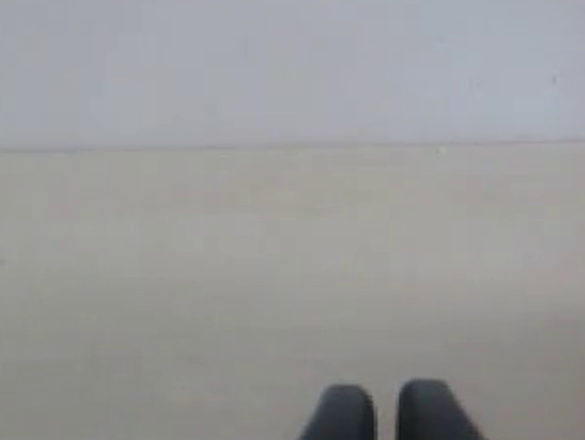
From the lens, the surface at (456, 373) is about 0.446 m away.
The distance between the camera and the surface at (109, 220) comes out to 0.624 m.
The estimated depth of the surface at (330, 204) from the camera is 0.625 m.
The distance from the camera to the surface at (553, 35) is 0.654 m.
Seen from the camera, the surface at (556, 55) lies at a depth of 0.661 m.
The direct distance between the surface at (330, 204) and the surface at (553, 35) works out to 0.198 m.
